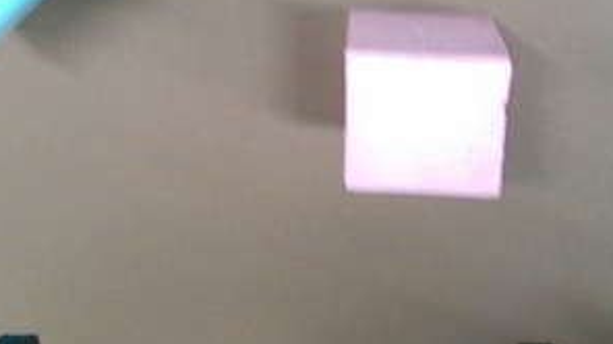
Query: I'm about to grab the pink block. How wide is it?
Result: 6.3cm.
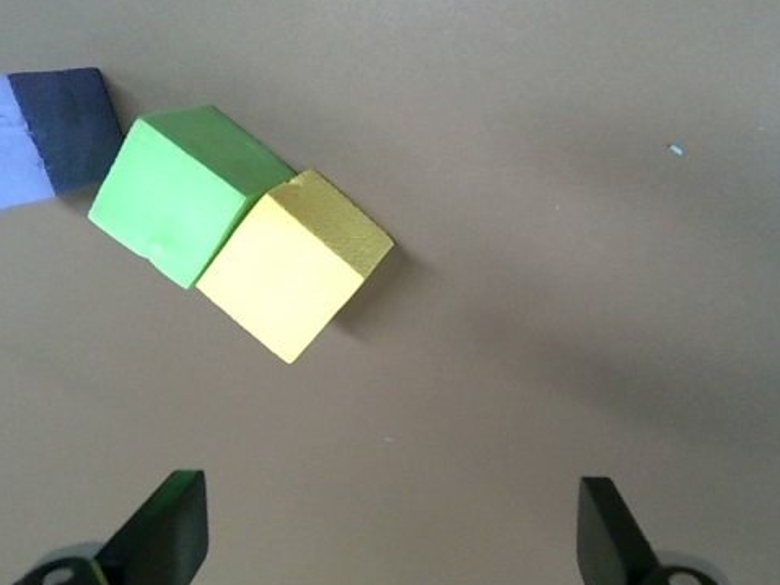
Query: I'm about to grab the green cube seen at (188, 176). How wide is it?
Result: 6.1cm.
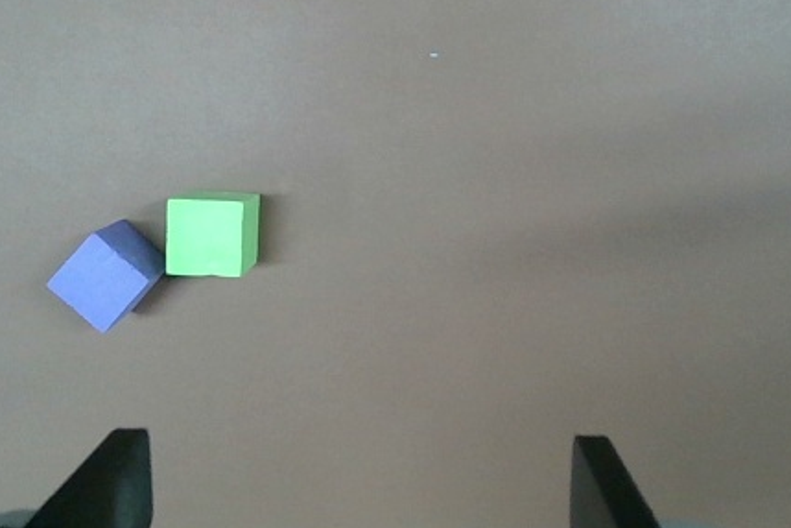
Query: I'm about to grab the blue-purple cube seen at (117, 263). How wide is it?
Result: 7.8cm.
